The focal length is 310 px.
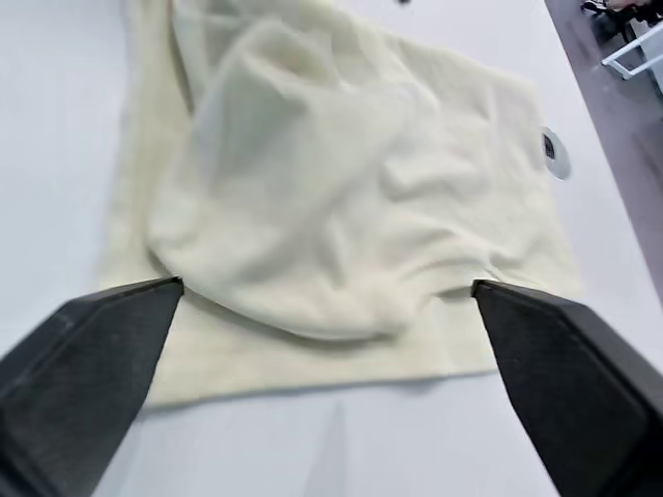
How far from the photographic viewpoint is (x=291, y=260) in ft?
0.48

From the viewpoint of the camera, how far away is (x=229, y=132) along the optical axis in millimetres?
145

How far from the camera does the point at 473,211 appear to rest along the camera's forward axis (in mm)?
229

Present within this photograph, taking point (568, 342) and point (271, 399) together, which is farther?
point (271, 399)

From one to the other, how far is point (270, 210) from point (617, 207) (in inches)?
16.68

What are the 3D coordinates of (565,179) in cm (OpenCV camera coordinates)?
(23.5, -8.6, 31.5)

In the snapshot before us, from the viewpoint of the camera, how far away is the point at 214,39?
15.8 cm

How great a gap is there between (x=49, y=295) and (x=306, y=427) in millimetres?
106

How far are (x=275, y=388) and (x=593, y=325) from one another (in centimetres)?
10.9

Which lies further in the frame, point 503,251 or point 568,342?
point 503,251

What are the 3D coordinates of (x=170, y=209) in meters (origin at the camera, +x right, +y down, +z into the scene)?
(-0.065, -0.023, 0.128)

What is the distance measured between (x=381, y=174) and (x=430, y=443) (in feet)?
0.49

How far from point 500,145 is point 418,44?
108mm

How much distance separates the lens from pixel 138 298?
0.251 ft

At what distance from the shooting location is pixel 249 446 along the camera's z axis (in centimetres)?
12.1

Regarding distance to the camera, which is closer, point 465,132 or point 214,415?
point 214,415

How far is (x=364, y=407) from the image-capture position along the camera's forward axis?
0.484ft

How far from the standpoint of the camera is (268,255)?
0.14 m

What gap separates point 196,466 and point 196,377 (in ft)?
0.10

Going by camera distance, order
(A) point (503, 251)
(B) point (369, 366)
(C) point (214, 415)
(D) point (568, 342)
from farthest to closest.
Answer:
(A) point (503, 251) → (B) point (369, 366) → (C) point (214, 415) → (D) point (568, 342)

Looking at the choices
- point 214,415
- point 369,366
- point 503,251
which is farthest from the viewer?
point 503,251

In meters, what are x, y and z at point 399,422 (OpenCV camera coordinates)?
(0.034, 0.077, 0.154)

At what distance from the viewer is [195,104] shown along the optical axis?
14.7 centimetres
